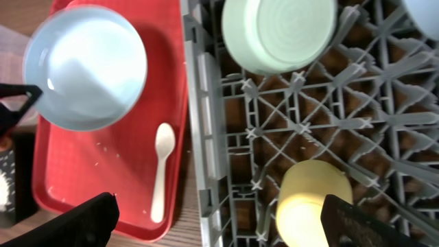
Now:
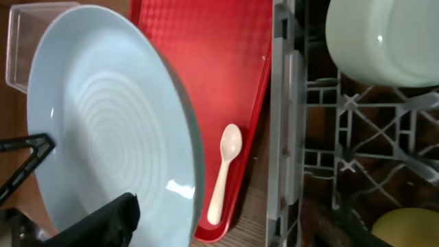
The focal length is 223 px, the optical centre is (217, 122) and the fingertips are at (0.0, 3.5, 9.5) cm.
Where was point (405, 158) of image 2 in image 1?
[295, 127]
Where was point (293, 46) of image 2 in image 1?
[204, 49]
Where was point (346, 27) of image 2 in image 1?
[234, 29]
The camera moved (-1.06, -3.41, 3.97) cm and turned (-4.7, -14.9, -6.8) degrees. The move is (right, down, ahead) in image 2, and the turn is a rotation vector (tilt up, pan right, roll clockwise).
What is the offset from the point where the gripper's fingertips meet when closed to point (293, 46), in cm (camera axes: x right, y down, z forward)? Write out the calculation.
Same point in image 1: (204, 49)
Lens distortion: small, but the parallax is too slight for a reliable depth
Estimated depth ≈ 22.3 cm
Right of the camera = (x − centre x) × depth ÷ focal length = (293 − 217) × 22.3 ÷ 223 = 7.6 cm
Down from the camera = (y − centre y) × depth ÷ focal length = (46 − 122) × 22.3 ÷ 223 = -7.6 cm
Offset = (right, down, depth) − fingertips = (7.6, -7.6, 22.3) − (0.0, 3.5, 9.5) = (7.6, -11.1, 12.8) cm
Between the fingers? no
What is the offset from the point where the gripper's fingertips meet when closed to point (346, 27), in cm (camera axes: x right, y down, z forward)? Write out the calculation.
Same point in image 1: (234, 29)
Lens distortion: small
Without the rotation = (234, 29) rotated by (4.7, 14.9, 6.8) degrees = (310, 6)
Disparity in x = 310 − 346 = -36 px
Pixels from centre = 310 − 217 = 93 px
Depth = (focal length × move right − pixels from centre × move ahead) ÷ disparity = (223 × (-1.06) − 93 × 3.97) ÷ (-36) = (-236.38 − 369.21) ÷ (-36) = -605.59 ÷ (-36) = 16.8 cm
Right of the camera ≈ 9.9 cm
Down from the camera ≈ -7.3 cm
Offset = (right, down, depth) − fingertips = (9.9, -7.3, 16.8) − (0.0, 3.5, 9.5) = (9.9, -10.8, 7.3) cm
Between the fingers? no
